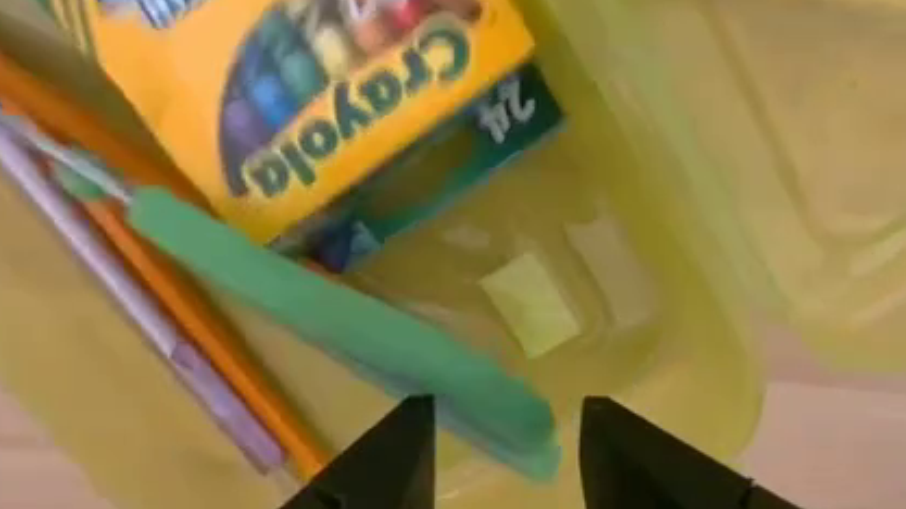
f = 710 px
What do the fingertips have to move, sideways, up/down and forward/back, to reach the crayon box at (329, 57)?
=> 3.3 cm to the left / 5.3 cm up / 4.1 cm forward
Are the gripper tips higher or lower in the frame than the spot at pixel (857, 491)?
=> higher
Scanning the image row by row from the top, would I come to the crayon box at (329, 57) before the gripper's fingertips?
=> yes
